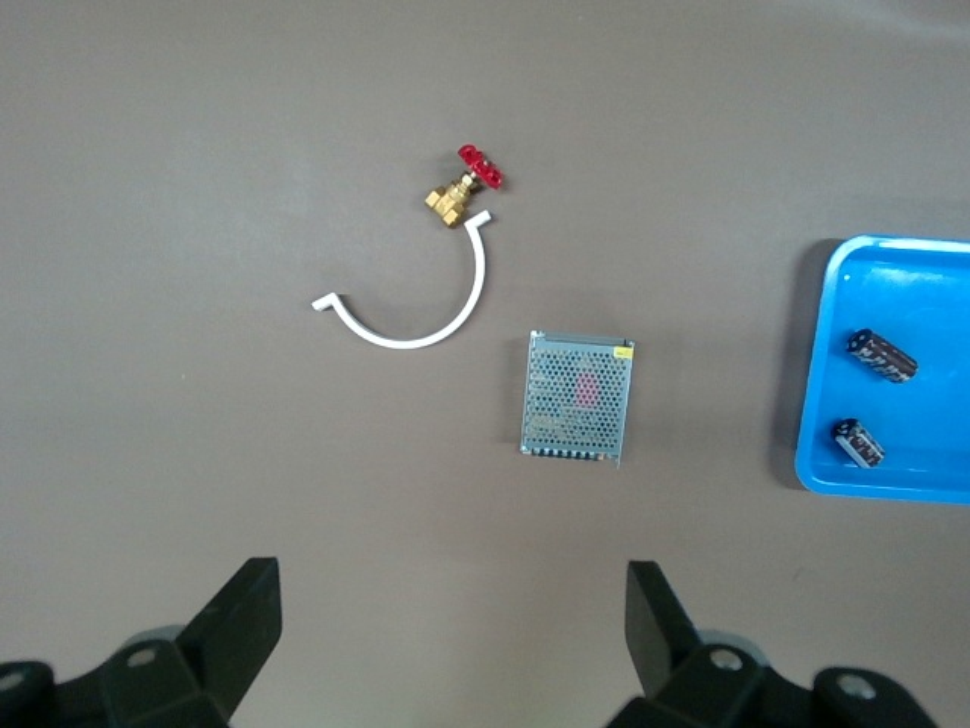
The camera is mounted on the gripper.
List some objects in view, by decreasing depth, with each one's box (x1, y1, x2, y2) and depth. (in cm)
blue plastic tray: [796, 235, 970, 504], 59.6 cm
black cylindrical capacitor: [832, 419, 885, 469], 59.1 cm
white curved handle: [312, 211, 491, 350], 58.6 cm
metal power supply: [520, 331, 635, 466], 58.5 cm
black cylindrical capacitor: [847, 329, 917, 384], 57.9 cm
brass valve: [424, 144, 502, 228], 56.8 cm

